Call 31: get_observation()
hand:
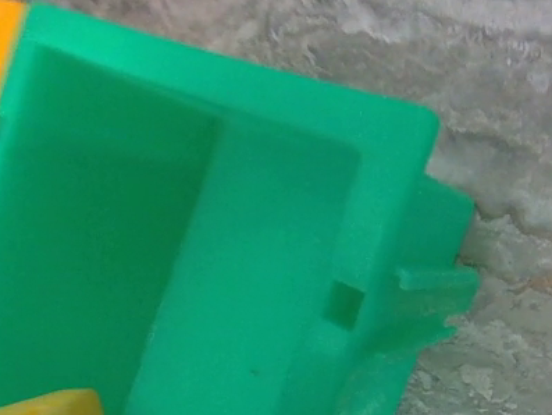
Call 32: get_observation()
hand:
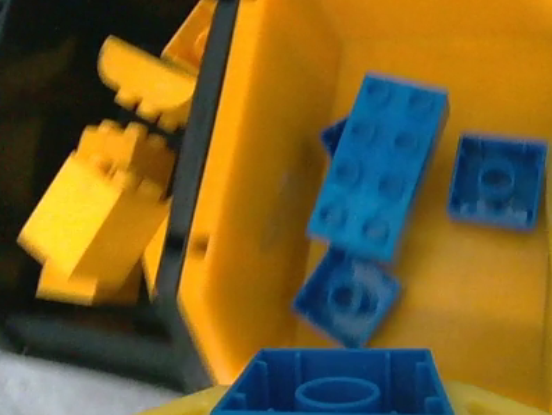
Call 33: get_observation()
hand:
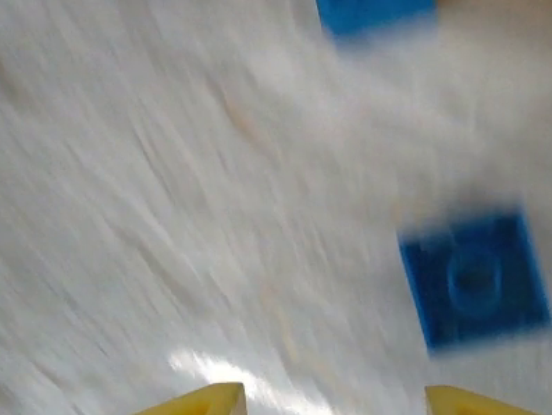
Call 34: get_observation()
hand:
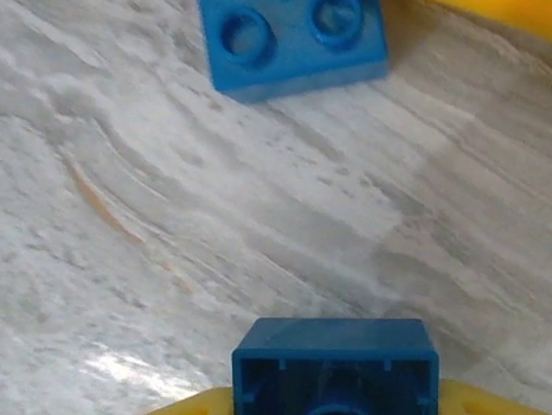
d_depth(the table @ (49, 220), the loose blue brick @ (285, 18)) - 1.3 inches
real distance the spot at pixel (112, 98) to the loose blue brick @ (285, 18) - 1.9 inches
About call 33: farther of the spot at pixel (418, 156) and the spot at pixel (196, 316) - The spot at pixel (196, 316)
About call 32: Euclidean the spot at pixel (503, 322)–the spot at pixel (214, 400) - 5.9 inches
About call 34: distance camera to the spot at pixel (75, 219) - 4.9 inches
